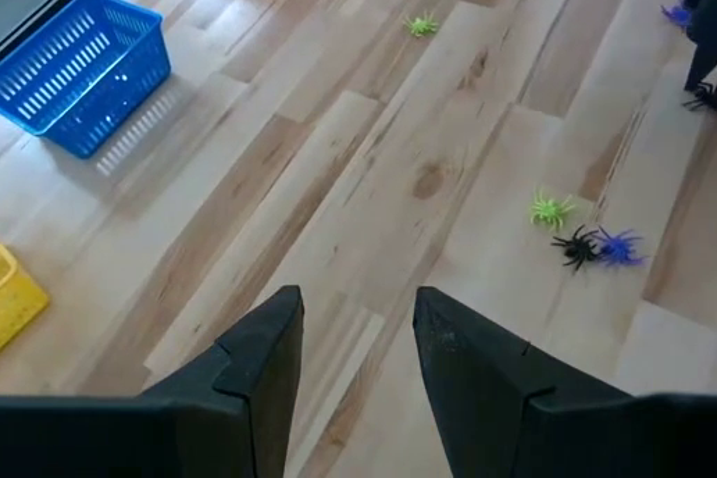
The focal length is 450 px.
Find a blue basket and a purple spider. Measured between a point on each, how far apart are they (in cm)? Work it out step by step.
Blue basket: at (86, 68), depth ≈ 46.3 cm
Purple spider: at (617, 246), depth ≈ 29.9 cm
Gap in the image plane ≈ 47.7 cm
Depth gap = 46.3 − 29.9 = 16.4 cm
Distance = √(gap in the image plane² + depth gap²) = √(47.7² + 16.4²) = 50.4 cm
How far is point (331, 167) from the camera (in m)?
0.37
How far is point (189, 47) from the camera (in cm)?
46.5
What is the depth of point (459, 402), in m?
0.08
